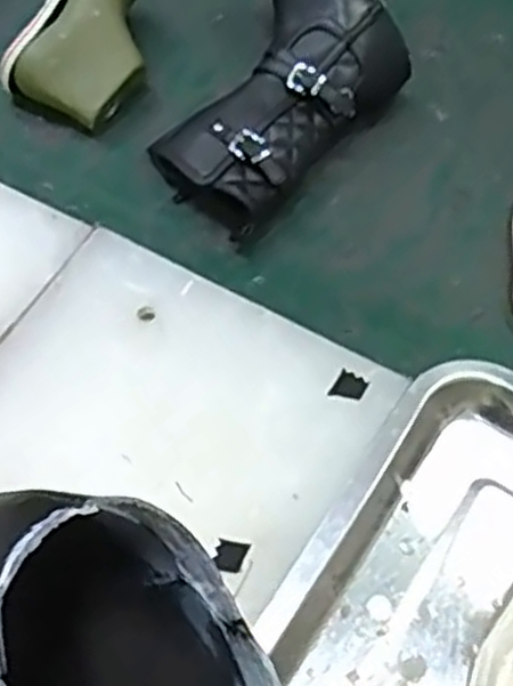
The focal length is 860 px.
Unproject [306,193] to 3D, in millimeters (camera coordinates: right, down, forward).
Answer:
(34, -101, 589)

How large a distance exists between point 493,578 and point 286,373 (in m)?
0.149

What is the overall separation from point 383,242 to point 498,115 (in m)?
0.147

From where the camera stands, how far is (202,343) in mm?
476

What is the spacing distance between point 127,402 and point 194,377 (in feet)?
0.130

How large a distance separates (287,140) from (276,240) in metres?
0.066

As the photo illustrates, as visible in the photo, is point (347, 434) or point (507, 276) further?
point (507, 276)

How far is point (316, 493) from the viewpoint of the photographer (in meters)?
0.427

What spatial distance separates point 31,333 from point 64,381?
0.127 feet

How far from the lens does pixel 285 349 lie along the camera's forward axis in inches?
18.72

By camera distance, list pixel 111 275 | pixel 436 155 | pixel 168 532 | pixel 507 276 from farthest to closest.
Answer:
pixel 436 155
pixel 507 276
pixel 111 275
pixel 168 532

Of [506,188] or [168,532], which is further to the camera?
[506,188]

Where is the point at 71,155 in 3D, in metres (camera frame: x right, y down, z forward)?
(-0.128, -0.129, 0.599)

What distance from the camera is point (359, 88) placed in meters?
0.594

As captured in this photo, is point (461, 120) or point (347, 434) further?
point (461, 120)

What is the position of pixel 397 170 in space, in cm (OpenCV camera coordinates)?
(9.8, -12.0, 60.7)

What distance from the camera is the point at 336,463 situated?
0.436 meters

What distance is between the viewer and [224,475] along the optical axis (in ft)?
1.416

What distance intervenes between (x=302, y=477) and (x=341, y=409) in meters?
0.046

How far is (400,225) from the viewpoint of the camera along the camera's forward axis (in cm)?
57.9

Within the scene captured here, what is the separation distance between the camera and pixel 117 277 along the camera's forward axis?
1.615 feet

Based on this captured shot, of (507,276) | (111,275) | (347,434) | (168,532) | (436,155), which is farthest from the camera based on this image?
(436,155)

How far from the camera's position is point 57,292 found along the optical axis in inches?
19.10
